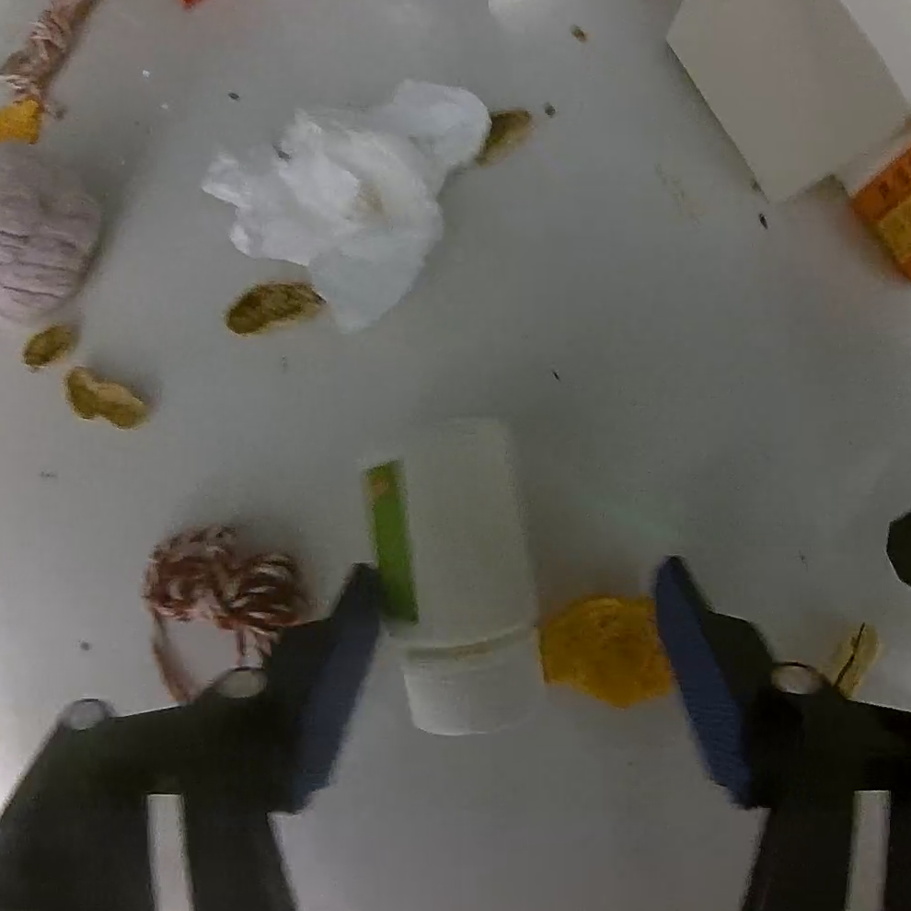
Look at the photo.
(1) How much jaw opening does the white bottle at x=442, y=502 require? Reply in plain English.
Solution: Something like 3.1 centimeters.
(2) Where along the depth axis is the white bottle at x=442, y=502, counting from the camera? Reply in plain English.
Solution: 10.9 centimeters.
